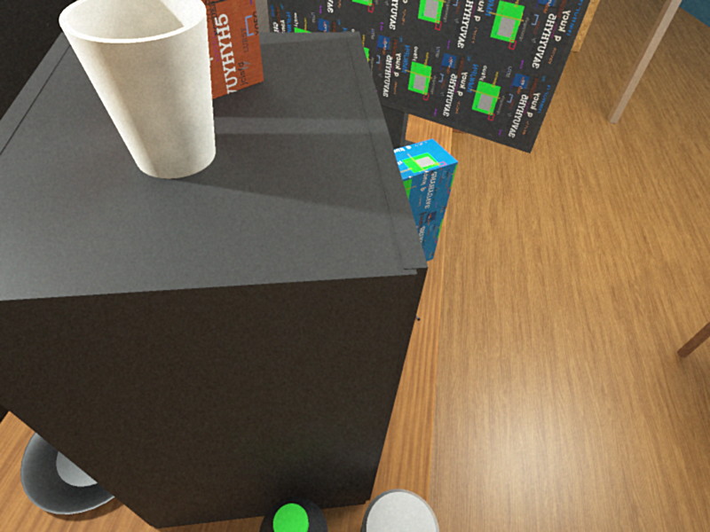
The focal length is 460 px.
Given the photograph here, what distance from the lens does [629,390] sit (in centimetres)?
135.5

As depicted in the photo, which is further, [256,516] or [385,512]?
[256,516]

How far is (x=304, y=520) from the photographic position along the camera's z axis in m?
0.406

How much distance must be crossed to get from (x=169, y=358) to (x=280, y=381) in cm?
7.2

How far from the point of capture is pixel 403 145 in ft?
3.228

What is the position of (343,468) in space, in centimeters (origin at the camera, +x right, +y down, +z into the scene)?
(-1.1, 19.4, 44.4)

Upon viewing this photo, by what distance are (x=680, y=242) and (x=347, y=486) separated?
1.828 metres

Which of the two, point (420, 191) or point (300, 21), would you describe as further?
point (300, 21)

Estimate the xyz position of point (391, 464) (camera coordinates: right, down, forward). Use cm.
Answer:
(4.6, 25.0, 58.4)

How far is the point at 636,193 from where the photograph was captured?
196.4cm

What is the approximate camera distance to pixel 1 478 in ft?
1.814

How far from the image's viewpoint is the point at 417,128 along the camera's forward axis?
109.2 centimetres

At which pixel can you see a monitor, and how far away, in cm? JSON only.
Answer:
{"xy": [453, 58], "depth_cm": 77.9}

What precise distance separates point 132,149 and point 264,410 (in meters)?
0.190

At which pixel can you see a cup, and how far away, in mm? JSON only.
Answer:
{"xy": [150, 77], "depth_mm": 219}

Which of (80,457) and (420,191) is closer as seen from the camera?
(80,457)

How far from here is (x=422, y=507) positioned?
45.1 cm

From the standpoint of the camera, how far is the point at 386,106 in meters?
0.919

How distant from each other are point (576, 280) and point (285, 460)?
1483 mm
